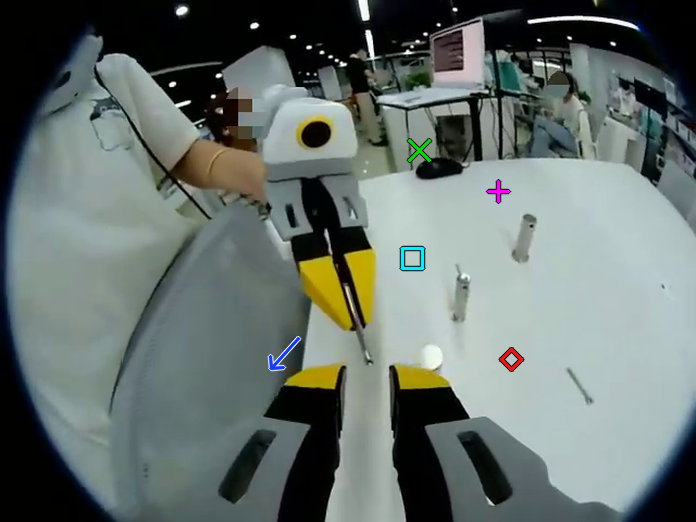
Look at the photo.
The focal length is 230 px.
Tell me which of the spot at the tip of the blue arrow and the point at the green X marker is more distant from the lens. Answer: the point at the green X marker
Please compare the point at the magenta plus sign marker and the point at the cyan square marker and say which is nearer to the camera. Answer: the point at the cyan square marker
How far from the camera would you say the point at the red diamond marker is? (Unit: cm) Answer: 17.8 centimeters
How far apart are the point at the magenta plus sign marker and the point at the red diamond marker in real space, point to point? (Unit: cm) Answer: 33.4 centimeters
